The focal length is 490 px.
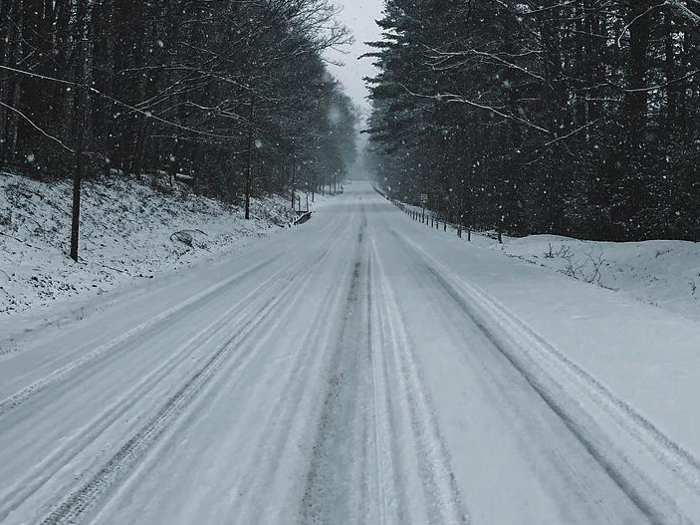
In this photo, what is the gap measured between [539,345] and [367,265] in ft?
25.6

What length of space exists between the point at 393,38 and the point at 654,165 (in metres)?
24.9

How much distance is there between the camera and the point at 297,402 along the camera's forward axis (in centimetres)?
459

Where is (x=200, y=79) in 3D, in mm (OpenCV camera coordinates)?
(-6346, -7813, 20267)

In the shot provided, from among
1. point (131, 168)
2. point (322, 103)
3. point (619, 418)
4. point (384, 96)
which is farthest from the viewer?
point (322, 103)

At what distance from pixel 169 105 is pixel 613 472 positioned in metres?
23.3

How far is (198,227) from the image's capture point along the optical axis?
66.0 ft

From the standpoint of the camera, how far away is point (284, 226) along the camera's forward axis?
1188 inches

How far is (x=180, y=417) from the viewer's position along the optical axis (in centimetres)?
427

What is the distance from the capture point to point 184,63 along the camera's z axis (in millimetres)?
21316

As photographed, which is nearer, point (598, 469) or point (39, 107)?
point (598, 469)

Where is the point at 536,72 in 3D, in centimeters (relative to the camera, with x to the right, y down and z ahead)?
(906, -928, 2326)

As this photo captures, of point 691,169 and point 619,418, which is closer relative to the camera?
point 619,418

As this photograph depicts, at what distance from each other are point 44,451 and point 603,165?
17.3 m

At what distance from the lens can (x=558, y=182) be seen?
69.9ft

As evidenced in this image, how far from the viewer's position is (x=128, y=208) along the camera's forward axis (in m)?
16.9

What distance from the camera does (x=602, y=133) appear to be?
17.7 metres

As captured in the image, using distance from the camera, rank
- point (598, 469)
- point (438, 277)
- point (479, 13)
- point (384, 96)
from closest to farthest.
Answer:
point (598, 469) < point (438, 277) < point (479, 13) < point (384, 96)

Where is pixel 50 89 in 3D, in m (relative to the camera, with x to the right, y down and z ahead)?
(-9.58, -5.56, 15.23)

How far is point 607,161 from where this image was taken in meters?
16.1

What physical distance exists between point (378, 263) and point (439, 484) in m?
11.1

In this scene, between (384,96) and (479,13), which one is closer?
(479,13)

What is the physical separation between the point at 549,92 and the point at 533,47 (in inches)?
94.4
